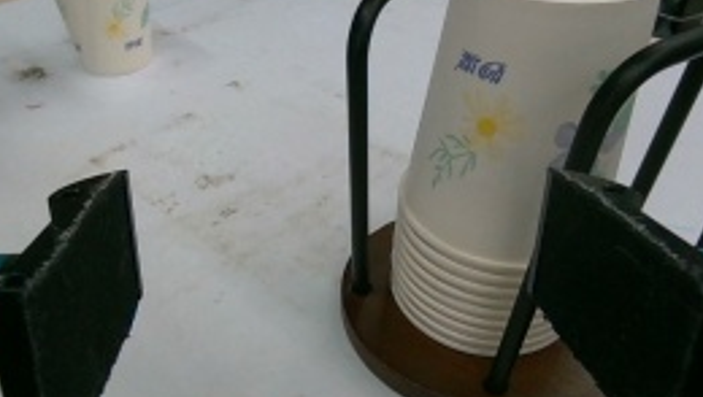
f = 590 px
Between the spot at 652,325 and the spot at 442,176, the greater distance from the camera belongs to the spot at 442,176.
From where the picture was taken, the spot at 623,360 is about 8.6 centimetres away.
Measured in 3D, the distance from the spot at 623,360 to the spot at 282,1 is 51.4 centimetres.
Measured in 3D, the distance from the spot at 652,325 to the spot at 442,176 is 11.0 centimetres.
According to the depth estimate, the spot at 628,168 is 33.5 centimetres from the camera.
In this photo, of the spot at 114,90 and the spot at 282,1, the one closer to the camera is the spot at 114,90.
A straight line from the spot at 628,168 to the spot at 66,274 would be 32.0 centimetres long.
